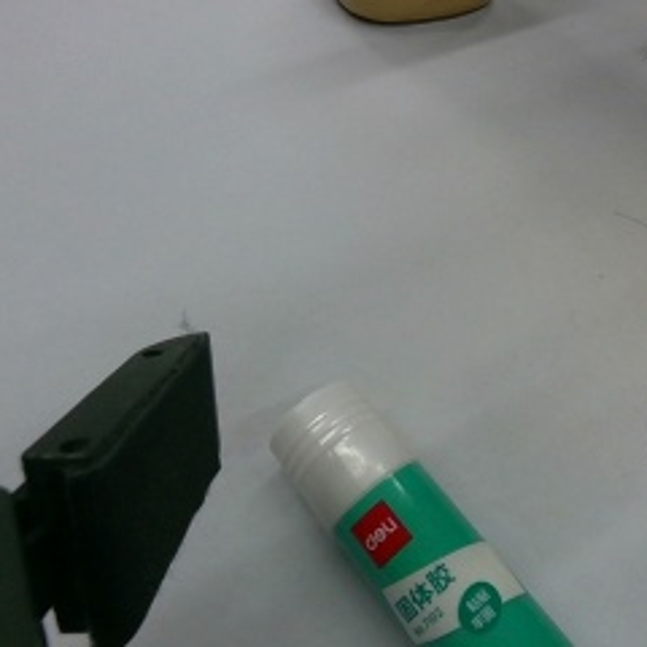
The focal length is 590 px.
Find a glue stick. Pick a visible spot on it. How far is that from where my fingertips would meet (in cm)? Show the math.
Where the fingertips would meet: at (440, 362), depth ≈ 11.4 cm
Glue stick: at (459, 602), depth ≈ 11.3 cm
Ahead = object depth - fingertip depth = 11.3 - 11.4 = -0.1 cm
Right of the fingertips ≈ 0.4 cm
Down from the fingertips ≈ 4.7 cm
Straight-line distance = √(ahead² + right² + down²) = √((-0.1)² + 0.4² + 4.7²) = 4.7 cm
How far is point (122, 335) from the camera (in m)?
0.169
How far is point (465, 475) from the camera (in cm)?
15.3
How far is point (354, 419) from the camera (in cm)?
13.2
